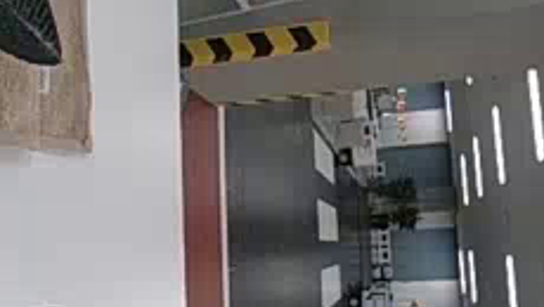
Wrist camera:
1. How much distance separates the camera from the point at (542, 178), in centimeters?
609.9 cm
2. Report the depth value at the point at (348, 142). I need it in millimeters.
8581 mm
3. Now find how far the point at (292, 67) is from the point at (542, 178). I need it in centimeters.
480.1 cm
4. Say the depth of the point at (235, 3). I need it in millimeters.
2347 mm
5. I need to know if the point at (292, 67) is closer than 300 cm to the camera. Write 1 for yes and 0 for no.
1
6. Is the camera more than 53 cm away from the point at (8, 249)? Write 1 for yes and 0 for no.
0
